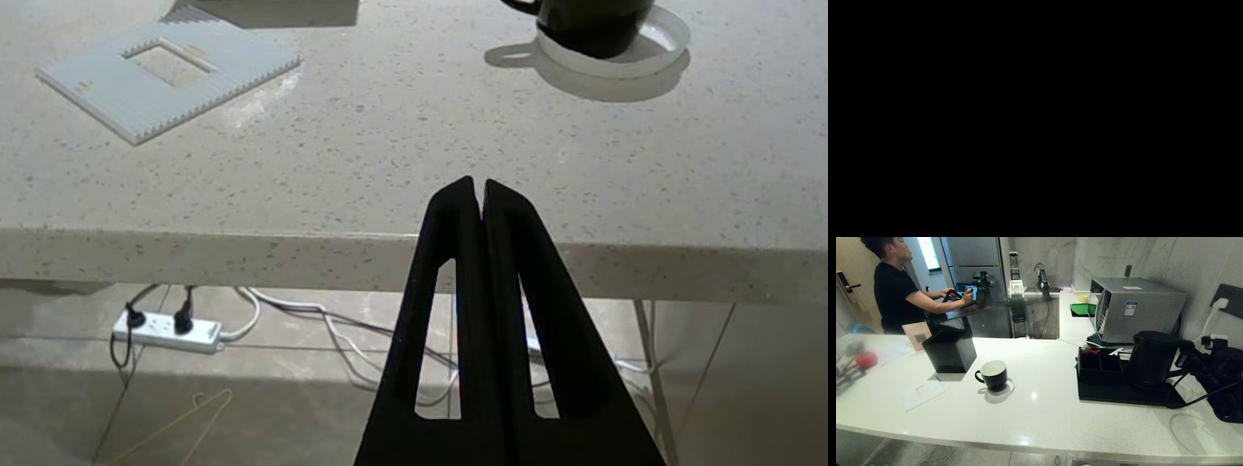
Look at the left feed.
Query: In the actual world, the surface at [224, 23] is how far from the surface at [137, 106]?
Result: around 0.118 m
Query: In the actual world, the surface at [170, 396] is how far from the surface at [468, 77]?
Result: around 1.066 m
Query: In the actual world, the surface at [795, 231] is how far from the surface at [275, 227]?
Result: around 0.263 m
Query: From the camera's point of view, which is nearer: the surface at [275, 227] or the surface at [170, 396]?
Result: the surface at [275, 227]
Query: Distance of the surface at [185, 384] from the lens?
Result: around 1.323 m
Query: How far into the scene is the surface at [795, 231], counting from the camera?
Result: around 0.344 m
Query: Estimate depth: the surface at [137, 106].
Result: around 0.432 m
